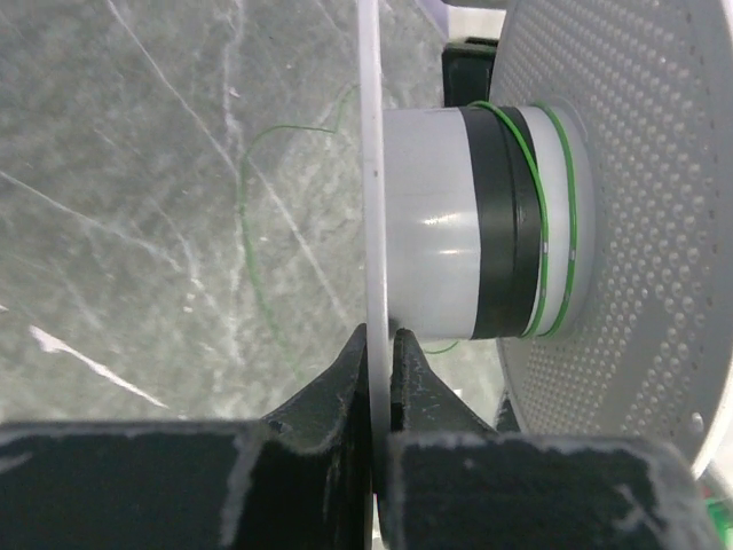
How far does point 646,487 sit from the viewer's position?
3.0 cm

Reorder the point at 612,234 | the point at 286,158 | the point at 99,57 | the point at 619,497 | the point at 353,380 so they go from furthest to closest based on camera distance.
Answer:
the point at 286,158 → the point at 99,57 → the point at 612,234 → the point at 353,380 → the point at 619,497

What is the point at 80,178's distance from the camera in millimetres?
378

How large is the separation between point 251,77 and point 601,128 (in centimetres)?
41.8

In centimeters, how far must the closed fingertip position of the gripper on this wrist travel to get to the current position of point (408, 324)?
0.6

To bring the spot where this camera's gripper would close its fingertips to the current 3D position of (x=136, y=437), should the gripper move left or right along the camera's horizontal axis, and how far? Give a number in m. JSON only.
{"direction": "left", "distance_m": 0.023}

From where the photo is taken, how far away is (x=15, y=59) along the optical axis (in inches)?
14.63

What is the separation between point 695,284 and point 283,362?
1.229 ft

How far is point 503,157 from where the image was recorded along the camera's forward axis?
0.470ft

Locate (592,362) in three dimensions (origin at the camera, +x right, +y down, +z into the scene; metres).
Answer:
(0.068, 0.026, 0.142)

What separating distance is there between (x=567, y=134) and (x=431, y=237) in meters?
0.056

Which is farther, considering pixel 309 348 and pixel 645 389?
pixel 309 348

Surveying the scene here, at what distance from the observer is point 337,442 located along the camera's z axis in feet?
0.225

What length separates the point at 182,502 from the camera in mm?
32

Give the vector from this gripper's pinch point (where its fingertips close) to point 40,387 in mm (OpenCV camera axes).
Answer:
(-216, 54, 186)

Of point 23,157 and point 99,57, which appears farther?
point 99,57

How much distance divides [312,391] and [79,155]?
365mm

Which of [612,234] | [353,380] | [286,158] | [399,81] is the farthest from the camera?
[399,81]

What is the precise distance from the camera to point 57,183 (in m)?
0.368

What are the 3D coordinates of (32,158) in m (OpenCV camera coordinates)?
(-0.231, -0.081, 0.363)

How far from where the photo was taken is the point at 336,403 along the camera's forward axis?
8.9cm

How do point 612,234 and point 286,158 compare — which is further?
point 286,158

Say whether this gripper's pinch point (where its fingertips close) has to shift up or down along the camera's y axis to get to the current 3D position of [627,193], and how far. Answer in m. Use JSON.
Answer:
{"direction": "up", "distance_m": 0.040}

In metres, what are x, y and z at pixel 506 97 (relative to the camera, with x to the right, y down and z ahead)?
(0.064, -0.080, 0.219)

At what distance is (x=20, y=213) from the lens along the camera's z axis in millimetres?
351

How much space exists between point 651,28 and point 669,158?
35mm

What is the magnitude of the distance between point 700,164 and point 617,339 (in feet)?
0.169
